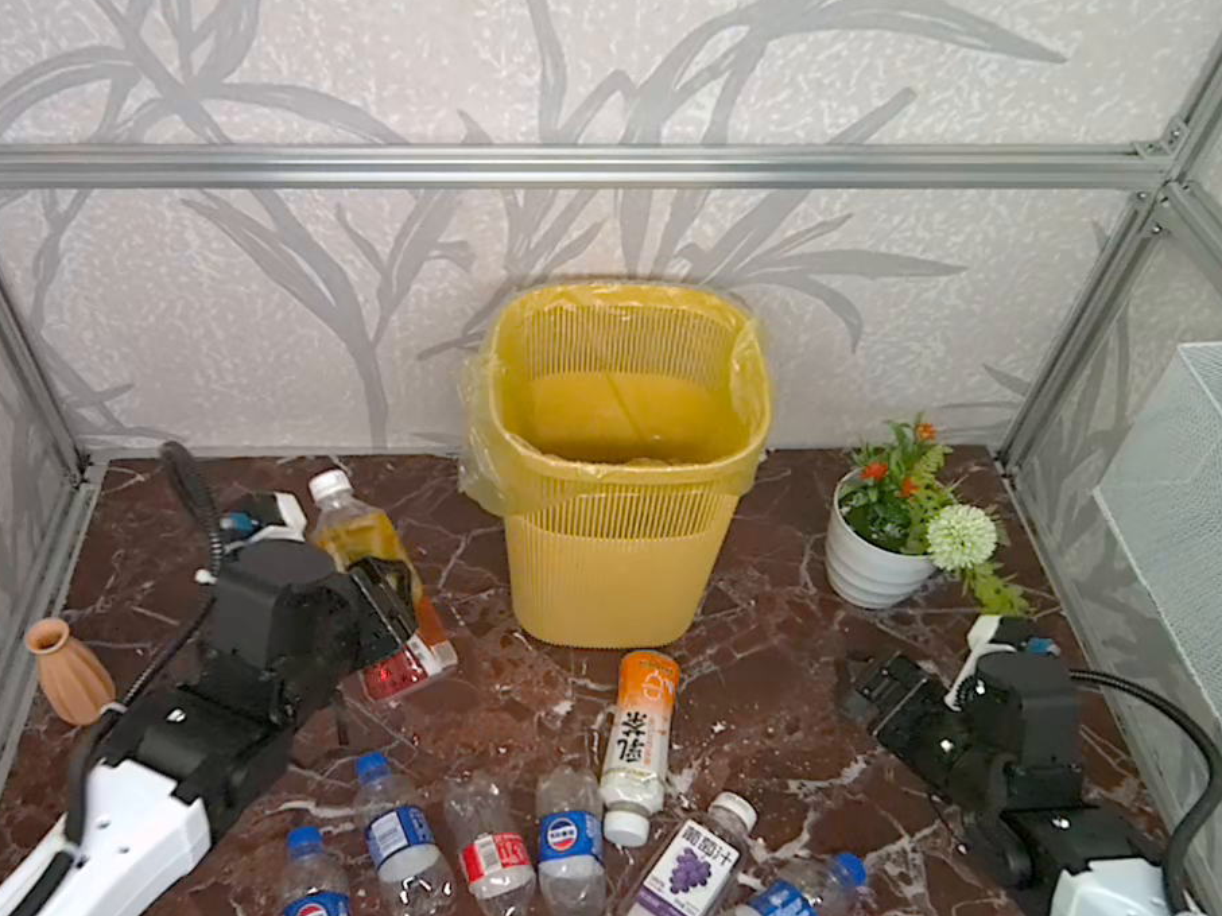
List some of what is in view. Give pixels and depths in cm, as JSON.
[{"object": "white pot with flowers", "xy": [895, 523], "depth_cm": 105.2}, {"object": "small peach ribbed vase", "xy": [78, 686], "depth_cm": 94.3}]
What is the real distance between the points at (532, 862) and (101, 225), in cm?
76.8
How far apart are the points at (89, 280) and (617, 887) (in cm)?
83.2
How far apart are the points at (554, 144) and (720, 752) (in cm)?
61.6
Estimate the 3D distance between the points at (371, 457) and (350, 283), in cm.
23.7
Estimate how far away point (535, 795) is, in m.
0.900
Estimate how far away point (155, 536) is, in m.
1.158
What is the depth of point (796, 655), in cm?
105.0
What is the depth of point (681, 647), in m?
1.060
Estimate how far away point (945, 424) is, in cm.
125.3
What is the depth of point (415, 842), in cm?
86.1
